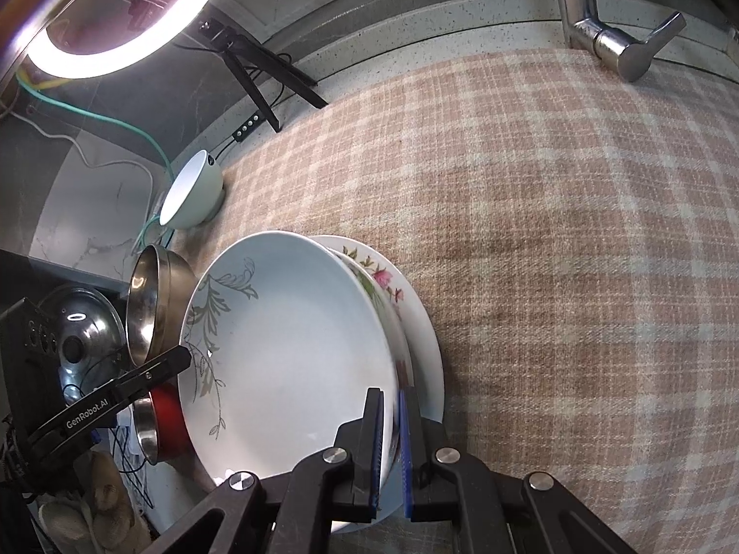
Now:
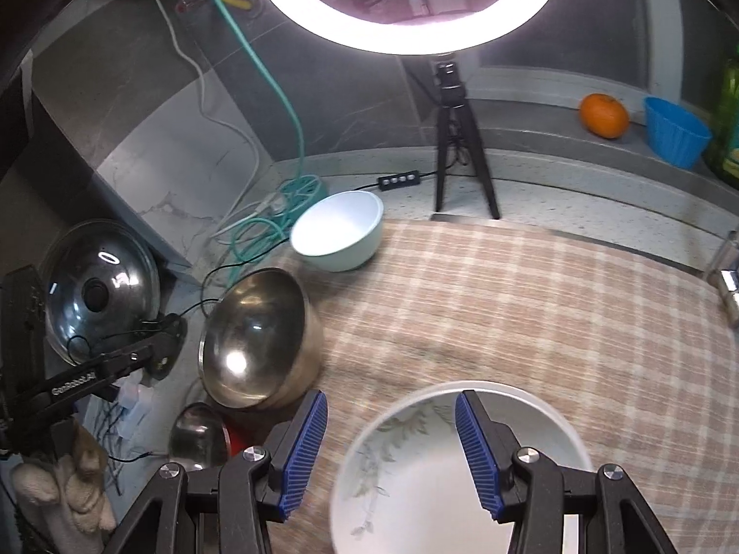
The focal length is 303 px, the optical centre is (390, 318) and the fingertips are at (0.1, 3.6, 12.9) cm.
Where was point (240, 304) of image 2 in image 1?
[139, 289]
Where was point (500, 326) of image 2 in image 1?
[312, 192]
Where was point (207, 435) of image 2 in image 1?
[152, 403]
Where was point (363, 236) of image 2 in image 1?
[191, 188]
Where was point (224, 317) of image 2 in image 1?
[135, 305]
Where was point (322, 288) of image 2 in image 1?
[198, 243]
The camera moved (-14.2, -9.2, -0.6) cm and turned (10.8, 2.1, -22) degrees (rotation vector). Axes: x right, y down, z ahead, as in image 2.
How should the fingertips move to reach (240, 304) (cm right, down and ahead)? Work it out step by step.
In image 1: (139, 289)
Lens distortion: too large to triangulate
Depth ≈ 30.1 cm
Right of the camera ≈ -16.4 cm
Down from the camera ≈ -1.6 cm
Offset = (right, down, depth) − fingertips = (-16.4, -1.6, 30.1) − (0.1, 3.6, 12.9) = (-16.5, -5.2, 17.2) cm
Between the fingers? no
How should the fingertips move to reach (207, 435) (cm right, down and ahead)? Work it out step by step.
In image 1: (152, 403)
Lens distortion: too large to triangulate
Depth ≈ 26.9 cm
Right of the camera ≈ -20.0 cm
Down from the camera ≈ 12.8 cm
Offset = (right, down, depth) − fingertips = (-20.0, 12.8, 26.9) − (0.1, 3.6, 12.9) = (-20.1, 9.2, 14.0) cm
Between the fingers? no
